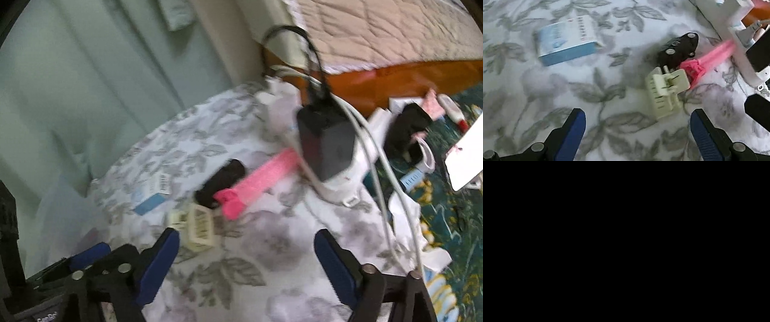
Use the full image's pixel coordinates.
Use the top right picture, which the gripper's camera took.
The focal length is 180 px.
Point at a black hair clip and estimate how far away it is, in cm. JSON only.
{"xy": [677, 49], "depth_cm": 21.3}
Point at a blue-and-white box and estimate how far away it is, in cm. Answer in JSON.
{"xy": [567, 44], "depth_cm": 20.0}
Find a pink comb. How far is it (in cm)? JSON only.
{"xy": [705, 60], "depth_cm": 22.4}
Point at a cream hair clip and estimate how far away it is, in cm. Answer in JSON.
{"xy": [665, 92], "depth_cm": 17.2}
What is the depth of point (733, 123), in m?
0.205
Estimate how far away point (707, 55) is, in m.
0.227
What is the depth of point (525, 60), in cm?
20.8
